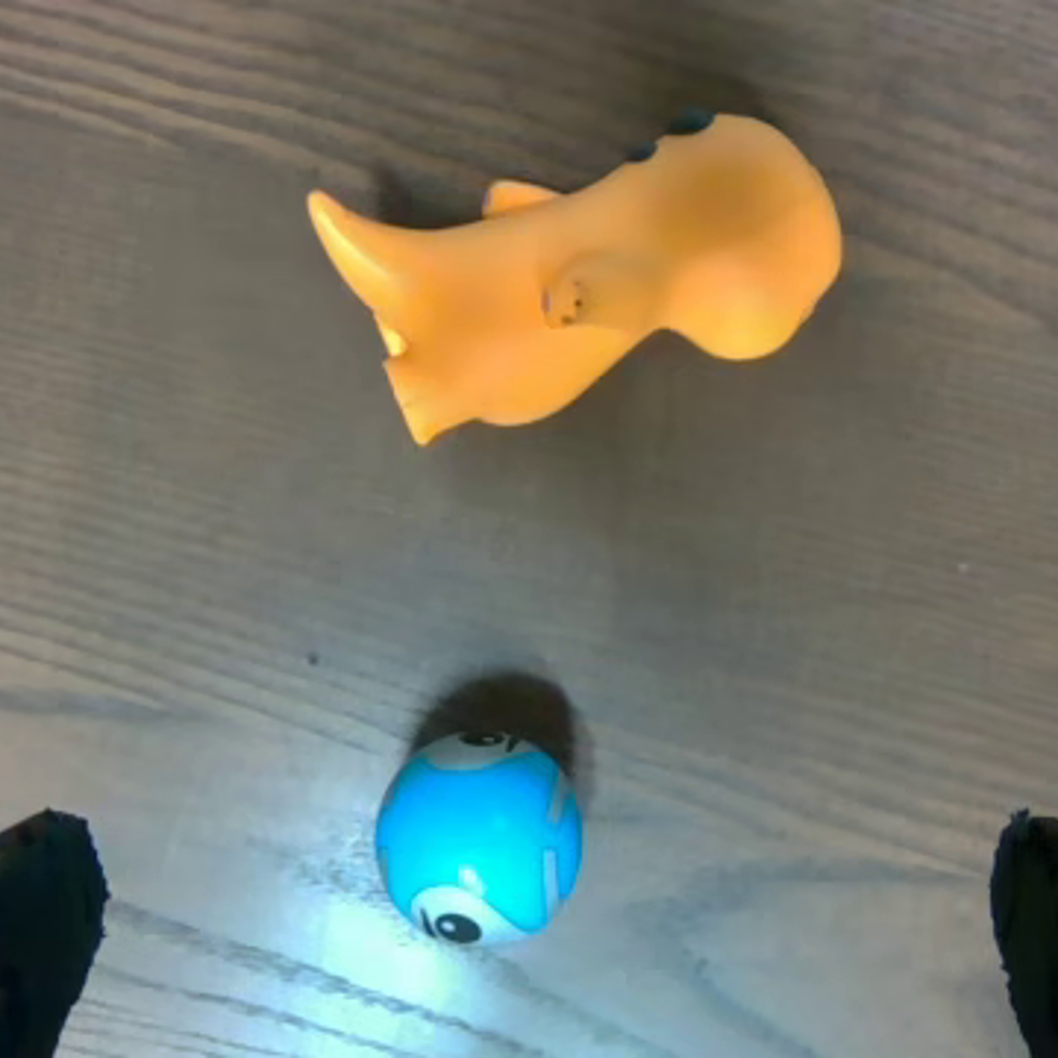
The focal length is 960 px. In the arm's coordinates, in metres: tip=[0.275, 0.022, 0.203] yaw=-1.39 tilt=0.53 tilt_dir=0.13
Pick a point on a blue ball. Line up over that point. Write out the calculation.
Blue ball: at (480, 812)
Where the gripper would land: (512, 686)
Offset right in the picture: about -0.008 m
Offset up in the picture: about -0.028 m
Picture right, in the arm's axes = (cos(yaw), sin(yaw)) = (cos(-1.39), sin(-1.39)) = (0.180, -0.984)
Picture up, in the arm's axes = (-sin(yaw), cos(yaw)) = (0.984, 0.180)
Move = offset right * picture right + offset up * picture up = -0.008 * (0.180, -0.984) + (-0.028) * (0.984, 0.180) = (-0.029, 0.003) m
Goal = tip + move = (0.275, 0.022) + (-0.029, 0.003) = (0.246, 0.025) m
Distance to move = sqrt((-0.029)^2 + 0.003^2) = 0.029 m
Already lined up (within 0.02 m)? 0.029 >= 0.02, so no
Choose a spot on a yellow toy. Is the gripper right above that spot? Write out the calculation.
Yellow toy: at (689, 248)
Where the gripper would land: (512, 686)
Offset right in the picture: about 0.047 m
Offset up in the picture: about 0.123 m
Picture right, in the arm's axes = (cos(yaw), sin(yaw)) = (cos(-1.39), sin(-1.39)) = (0.180, -0.984)
Picture up, in the arm's axes = (-sin(yaw), cos(yaw)) = (0.984, 0.180)
Move = offset right * picture right + offset up * picture up = 0.047 * (0.180, -0.984) + 0.123 * (0.984, 0.180) = (0.129, -0.024) m
Goal = tip + move = (0.275, 0.022) + (0.129, -0.024) = (0.404, -0.002) m
Distance to move = sqrt(0.129^2 + (-0.024)^2) = 0.131 m
Lined up (within 0.02 m)? 0.131 >= 0.02, so no
